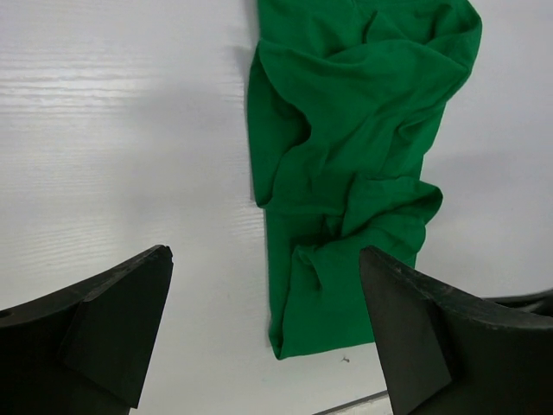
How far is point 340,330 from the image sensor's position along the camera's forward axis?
1.196ft

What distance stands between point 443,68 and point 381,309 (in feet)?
0.860

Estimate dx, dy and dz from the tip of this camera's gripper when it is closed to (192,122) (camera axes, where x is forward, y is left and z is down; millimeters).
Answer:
(128, 65, -90)

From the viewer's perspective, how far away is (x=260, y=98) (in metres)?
0.283

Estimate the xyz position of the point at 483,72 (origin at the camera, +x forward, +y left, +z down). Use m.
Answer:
(0.363, -0.222, -0.152)

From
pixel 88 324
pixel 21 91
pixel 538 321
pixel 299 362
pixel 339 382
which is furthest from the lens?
pixel 339 382

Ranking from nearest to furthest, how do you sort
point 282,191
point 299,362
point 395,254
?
1. point 282,191
2. point 395,254
3. point 299,362

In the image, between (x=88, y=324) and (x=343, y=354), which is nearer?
(x=88, y=324)

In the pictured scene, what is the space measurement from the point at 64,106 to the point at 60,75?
0.021m

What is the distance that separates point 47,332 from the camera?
7.0cm

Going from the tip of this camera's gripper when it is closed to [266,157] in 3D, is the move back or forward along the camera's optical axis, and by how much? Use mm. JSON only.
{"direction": "forward", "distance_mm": 150}

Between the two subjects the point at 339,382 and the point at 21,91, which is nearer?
the point at 21,91

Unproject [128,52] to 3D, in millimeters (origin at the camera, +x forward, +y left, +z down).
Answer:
(248, 112, -119)

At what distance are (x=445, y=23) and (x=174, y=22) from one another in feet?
0.794

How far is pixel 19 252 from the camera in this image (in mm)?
261

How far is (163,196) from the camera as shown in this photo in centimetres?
28.7

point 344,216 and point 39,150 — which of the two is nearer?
point 39,150

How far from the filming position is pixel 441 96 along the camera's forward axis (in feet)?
1.024

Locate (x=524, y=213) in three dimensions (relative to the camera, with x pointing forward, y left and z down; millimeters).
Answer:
(453, -333, 2)

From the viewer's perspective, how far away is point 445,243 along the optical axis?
417mm

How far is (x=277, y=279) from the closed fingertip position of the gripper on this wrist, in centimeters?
19.7

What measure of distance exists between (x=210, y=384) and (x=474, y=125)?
409mm

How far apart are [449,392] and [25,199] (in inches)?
11.60

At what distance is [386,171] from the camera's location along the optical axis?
0.328 meters

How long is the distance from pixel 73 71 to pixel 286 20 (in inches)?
6.45

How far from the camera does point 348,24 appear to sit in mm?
283

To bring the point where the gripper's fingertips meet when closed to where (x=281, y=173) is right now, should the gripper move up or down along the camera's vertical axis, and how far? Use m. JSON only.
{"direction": "up", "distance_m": 0.051}
